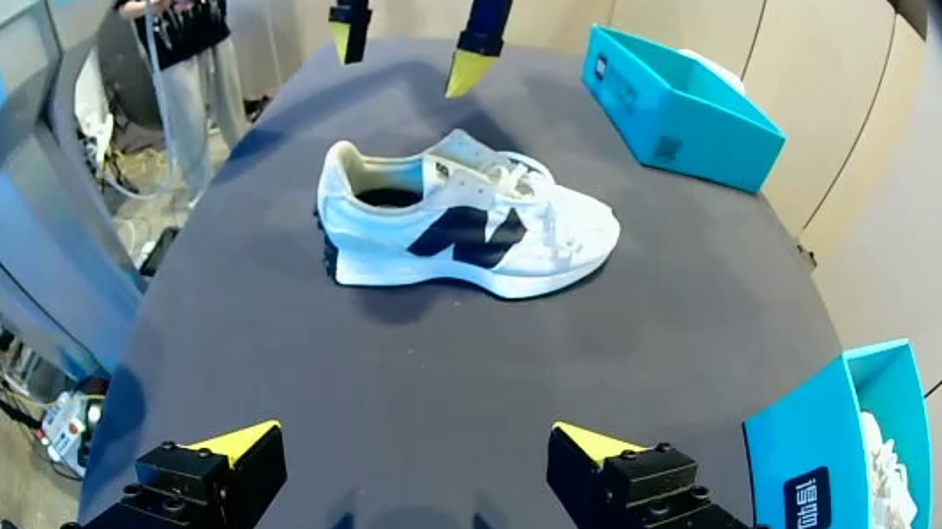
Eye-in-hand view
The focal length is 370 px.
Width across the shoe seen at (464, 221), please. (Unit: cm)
The true width of the shoe seen at (464, 221) is 13.2 centimetres.
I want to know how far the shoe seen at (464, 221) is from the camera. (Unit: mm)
The range from the camera to the shoe seen at (464, 221) is 292 millimetres.
